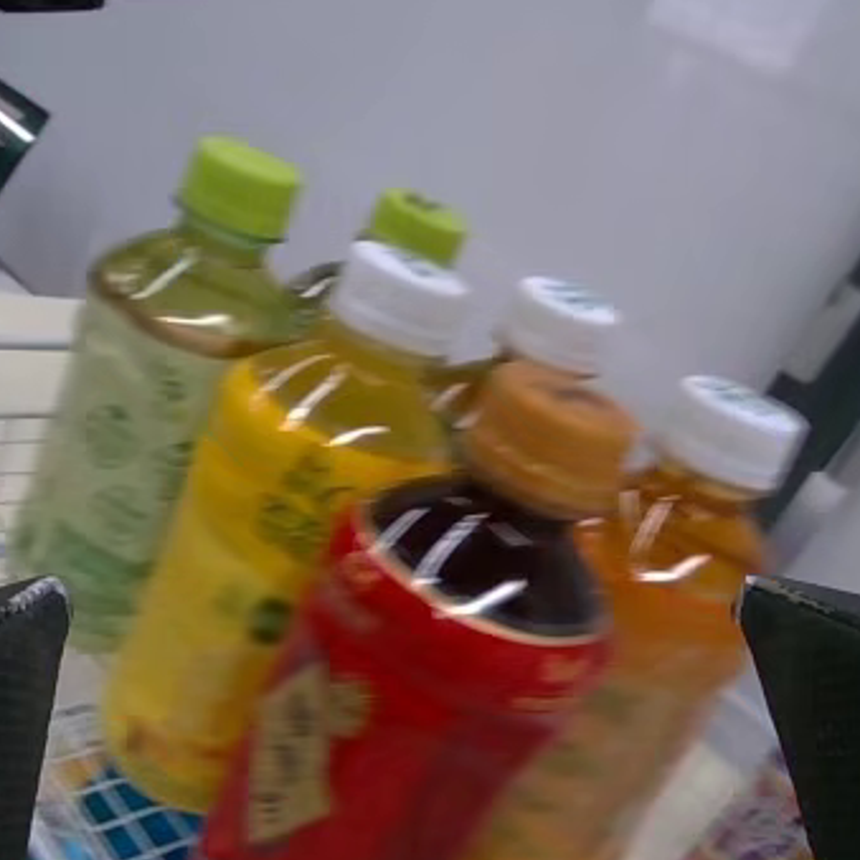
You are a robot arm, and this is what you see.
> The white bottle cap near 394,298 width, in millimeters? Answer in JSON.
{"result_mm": 33}
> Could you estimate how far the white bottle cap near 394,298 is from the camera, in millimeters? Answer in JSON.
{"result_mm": 242}
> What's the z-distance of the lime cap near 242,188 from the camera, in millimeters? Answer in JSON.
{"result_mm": 276}
